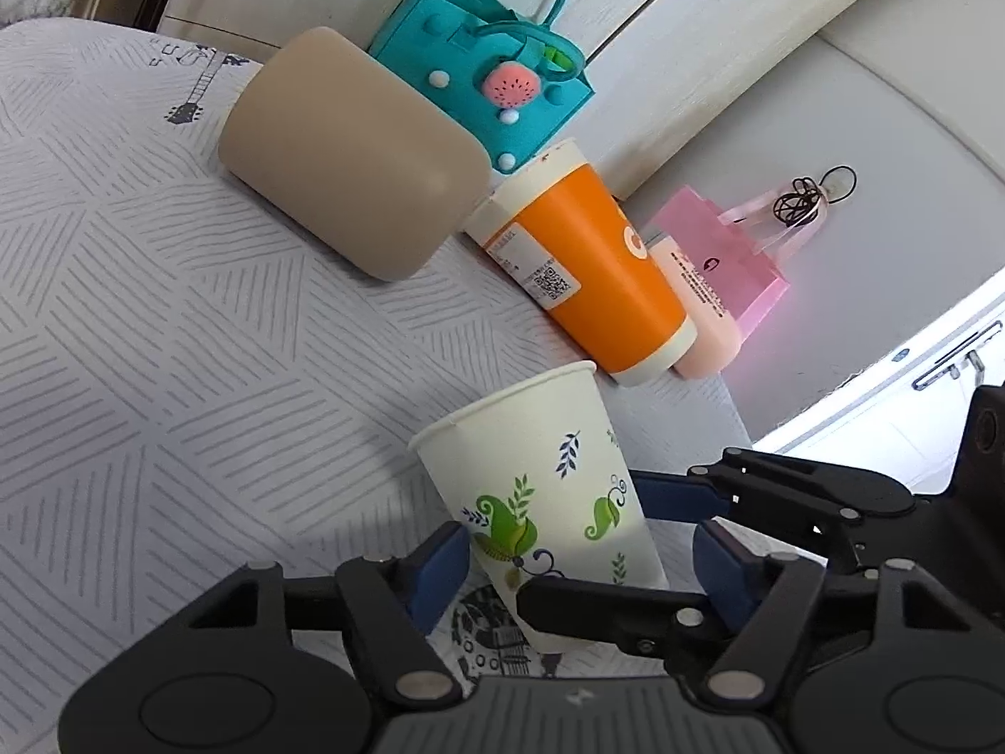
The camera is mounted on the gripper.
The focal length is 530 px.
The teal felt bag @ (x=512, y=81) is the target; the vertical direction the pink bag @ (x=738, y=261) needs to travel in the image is up.
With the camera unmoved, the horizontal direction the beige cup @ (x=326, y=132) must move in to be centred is right.
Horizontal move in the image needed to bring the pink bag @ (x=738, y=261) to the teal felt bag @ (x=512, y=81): left.
